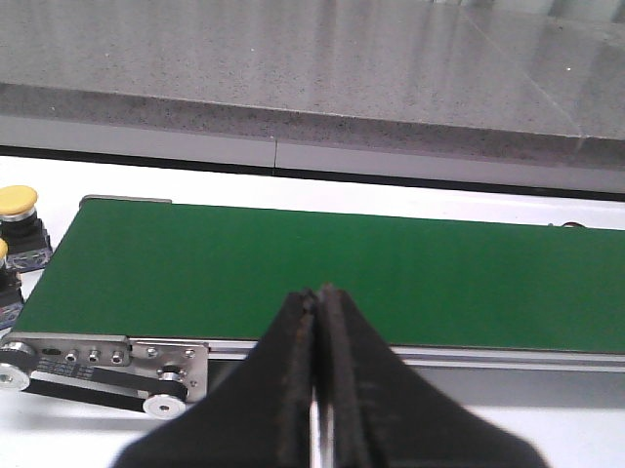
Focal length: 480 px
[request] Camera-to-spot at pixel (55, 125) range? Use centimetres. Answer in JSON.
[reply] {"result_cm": 57.1}
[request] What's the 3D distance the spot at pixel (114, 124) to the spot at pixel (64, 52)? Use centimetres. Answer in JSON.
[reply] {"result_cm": 13.9}
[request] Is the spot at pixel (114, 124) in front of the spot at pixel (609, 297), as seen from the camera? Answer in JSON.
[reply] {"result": false}
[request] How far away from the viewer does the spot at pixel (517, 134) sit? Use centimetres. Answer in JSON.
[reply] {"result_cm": 58.0}
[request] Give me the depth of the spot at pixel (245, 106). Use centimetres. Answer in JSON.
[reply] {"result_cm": 55.4}
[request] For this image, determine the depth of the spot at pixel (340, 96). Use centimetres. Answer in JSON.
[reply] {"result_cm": 60.8}
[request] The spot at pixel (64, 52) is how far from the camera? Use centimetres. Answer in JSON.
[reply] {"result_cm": 61.6}
